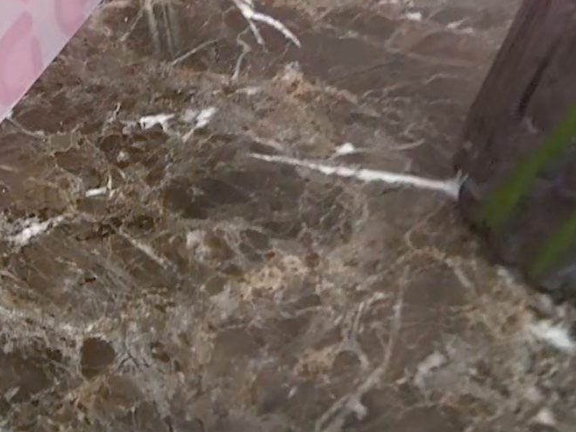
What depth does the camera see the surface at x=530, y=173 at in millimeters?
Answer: About 222 millimetres.
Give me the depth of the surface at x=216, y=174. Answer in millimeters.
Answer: About 299 millimetres.
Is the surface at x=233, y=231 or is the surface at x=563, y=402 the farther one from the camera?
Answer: The surface at x=233, y=231.
